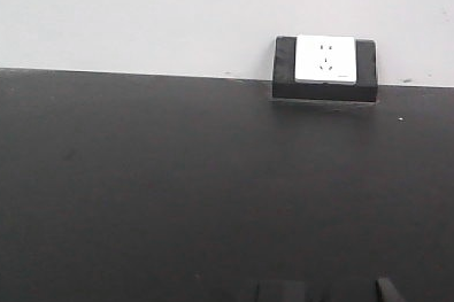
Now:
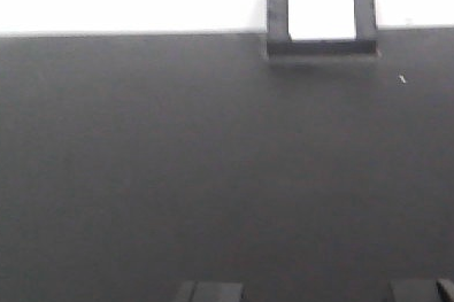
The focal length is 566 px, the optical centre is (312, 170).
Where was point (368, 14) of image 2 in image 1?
[369, 66]
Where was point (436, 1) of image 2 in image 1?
[432, 63]
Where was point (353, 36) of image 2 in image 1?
[354, 81]
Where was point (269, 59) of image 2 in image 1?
[274, 99]
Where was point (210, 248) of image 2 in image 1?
[204, 224]
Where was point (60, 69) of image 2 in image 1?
[73, 94]
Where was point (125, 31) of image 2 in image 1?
[139, 73]
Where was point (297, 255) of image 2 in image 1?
[291, 233]
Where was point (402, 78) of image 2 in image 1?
[401, 118]
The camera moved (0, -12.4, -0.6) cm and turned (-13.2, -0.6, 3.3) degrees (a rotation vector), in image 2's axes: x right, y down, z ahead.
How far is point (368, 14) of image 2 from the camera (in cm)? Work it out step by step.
Same point in image 1: (369, 66)
Lens distortion: small
Corrected for the turn = (369, 66) rotated by (13.2, 0.6, -3.3) degrees = (369, -81)
Disparity in y = -81 - 14 = -95 px
Pixels from centre = -81 - 170 = -251 px
Depth = (focal length × move down - pixels from centre × move ahead) / disparity = (566 × (-12.4) - (-251) × (-0.6)) / (-95) = (-7018.4 - 150.6) / (-95) = -7169 / (-95) = 75.5 cm
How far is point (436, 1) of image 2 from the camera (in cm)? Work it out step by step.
Same point in image 1: (432, 63)
Lens distortion: small
Corrected for the turn = (432, 63) rotated by (13.2, 0.6, -3.3) degrees = (437, -89)
Disparity in y = -89 - 1 = -90 px
Pixels from centre = -89 - 170 = -259 px
Depth = (focal length × move down - pixels from centre × move ahead) / disparity = (566 × (-12.4) - (-259) × (-0.6)) / (-90) = (-7018.4 - 155.4) / (-90) = -7173.8 / (-90) = 79.7 cm
